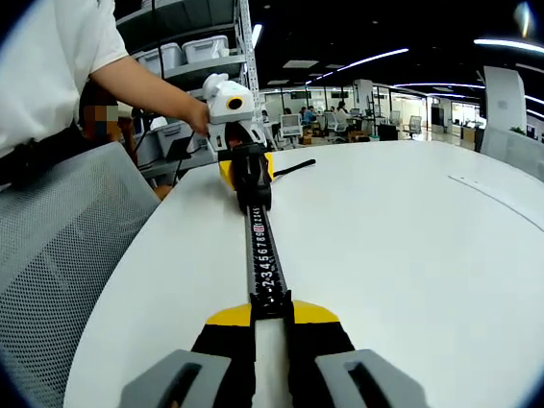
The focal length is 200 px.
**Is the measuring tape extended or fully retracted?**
Extended

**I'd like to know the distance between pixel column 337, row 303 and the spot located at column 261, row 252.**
7.7 cm

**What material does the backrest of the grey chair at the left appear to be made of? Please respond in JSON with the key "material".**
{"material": "mesh fabric"}

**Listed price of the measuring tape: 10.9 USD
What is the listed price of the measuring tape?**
10.9 USD

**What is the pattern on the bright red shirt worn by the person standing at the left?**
The shirt worn by the person at the left is white, not red.

